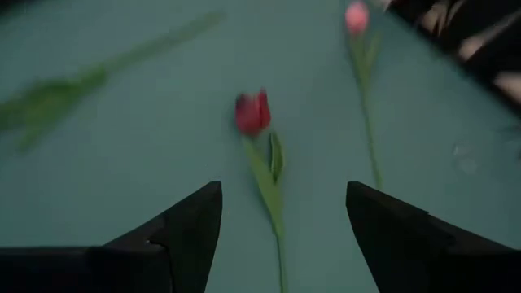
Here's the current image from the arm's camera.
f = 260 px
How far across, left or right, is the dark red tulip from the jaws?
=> 0.8in to the left or so.
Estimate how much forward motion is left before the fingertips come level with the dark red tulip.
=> 7.0in.
